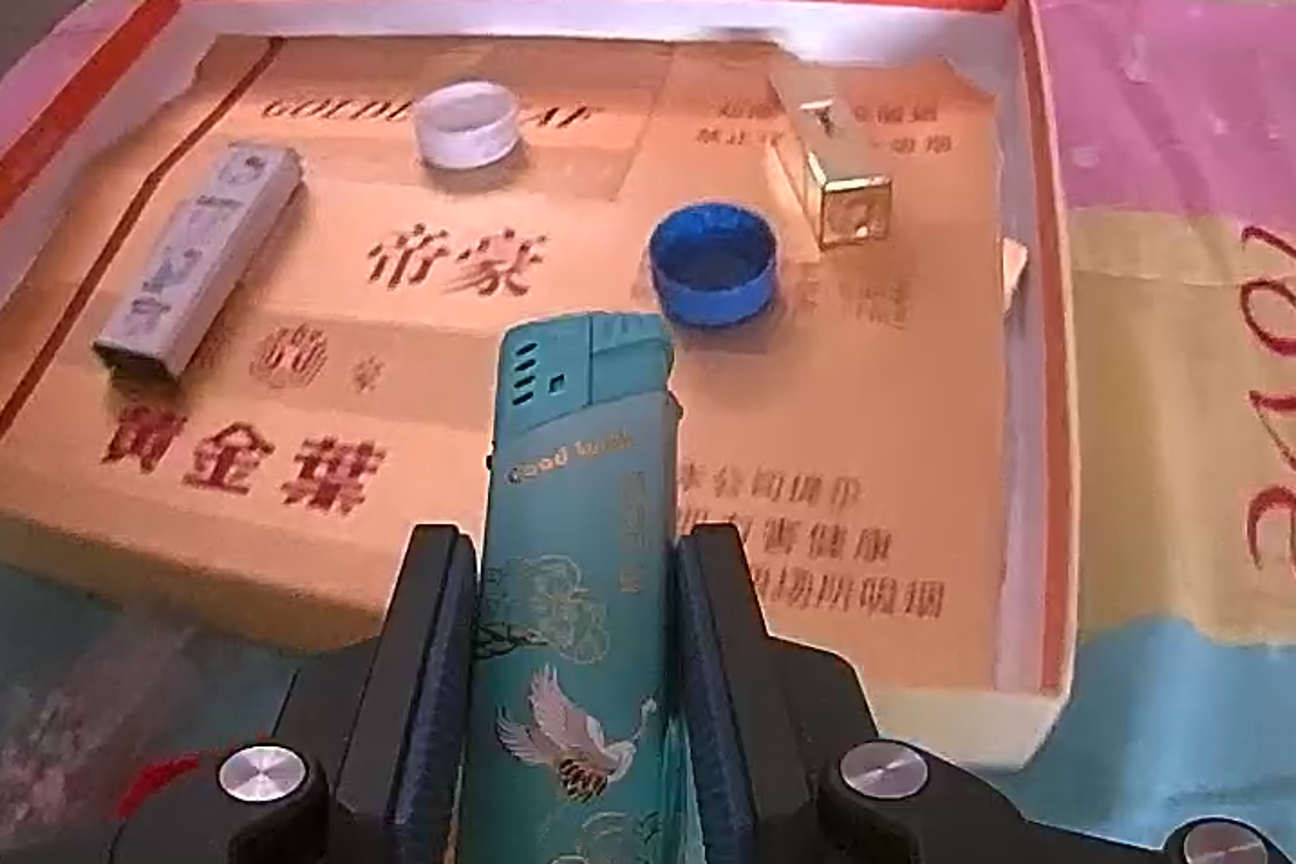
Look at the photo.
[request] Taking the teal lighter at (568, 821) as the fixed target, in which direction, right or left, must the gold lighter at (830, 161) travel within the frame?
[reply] Left
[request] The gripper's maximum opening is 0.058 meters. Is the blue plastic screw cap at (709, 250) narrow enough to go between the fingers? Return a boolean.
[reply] True
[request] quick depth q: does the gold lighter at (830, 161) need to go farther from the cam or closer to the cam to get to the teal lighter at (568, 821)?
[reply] Closer
